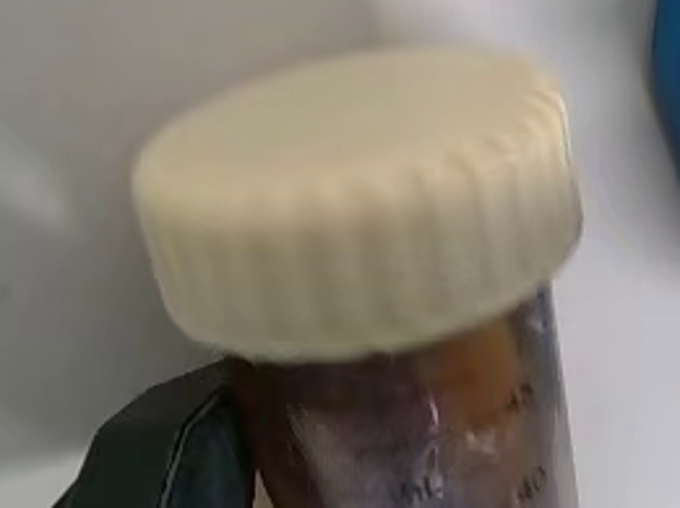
the cream cap physical width (centimetres): 3.6
lens-to-cream cap distance (centimetres): 7.6
